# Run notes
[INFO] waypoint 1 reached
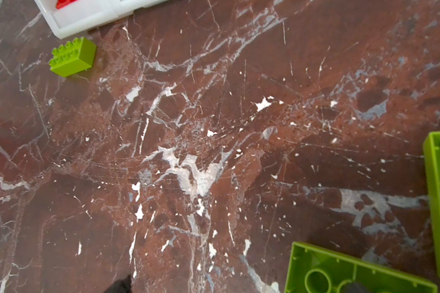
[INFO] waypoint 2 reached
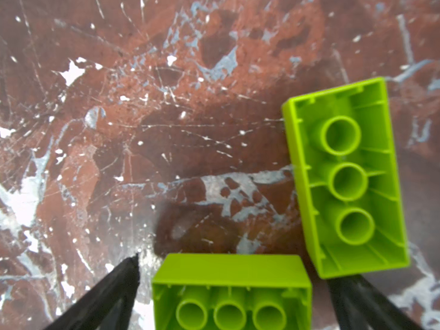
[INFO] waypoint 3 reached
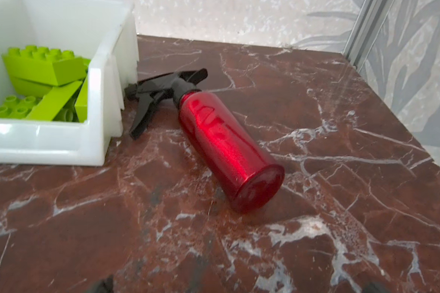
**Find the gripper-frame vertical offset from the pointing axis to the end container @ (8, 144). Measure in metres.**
up 0.011 m

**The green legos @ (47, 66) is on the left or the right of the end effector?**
left

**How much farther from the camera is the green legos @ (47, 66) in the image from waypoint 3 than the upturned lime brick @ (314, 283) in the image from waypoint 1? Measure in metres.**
0.085 m

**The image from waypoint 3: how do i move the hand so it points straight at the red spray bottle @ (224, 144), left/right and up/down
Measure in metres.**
left 0.004 m, up 0.003 m

